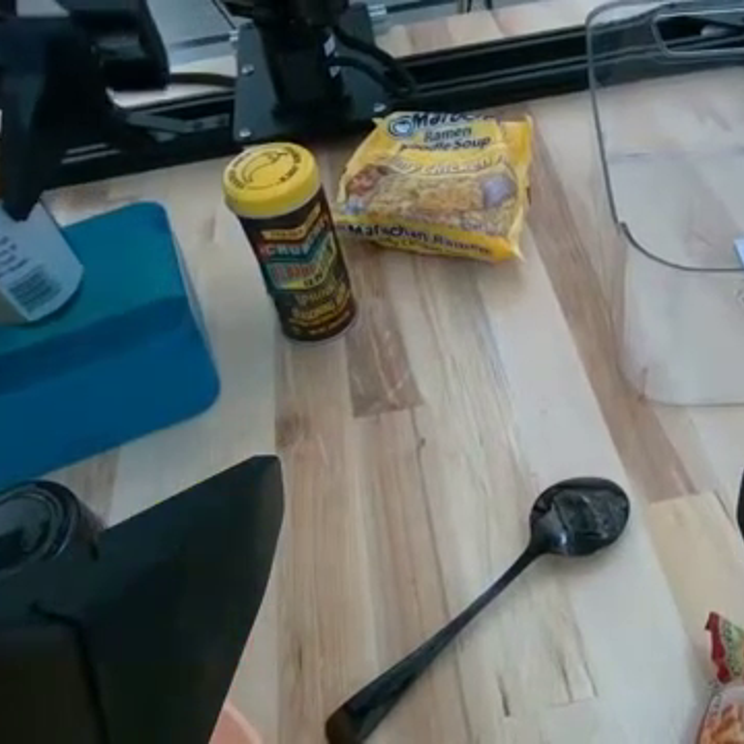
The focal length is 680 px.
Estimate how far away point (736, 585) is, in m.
0.295
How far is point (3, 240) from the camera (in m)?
0.288
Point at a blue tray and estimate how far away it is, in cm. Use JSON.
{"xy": [77, 373], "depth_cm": 32.5}
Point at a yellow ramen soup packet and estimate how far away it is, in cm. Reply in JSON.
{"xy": [432, 189], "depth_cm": 42.6}
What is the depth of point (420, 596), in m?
0.306
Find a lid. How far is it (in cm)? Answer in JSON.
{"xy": [271, 174], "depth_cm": 33.8}
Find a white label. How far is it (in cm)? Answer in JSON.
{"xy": [19, 255], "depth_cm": 29.9}
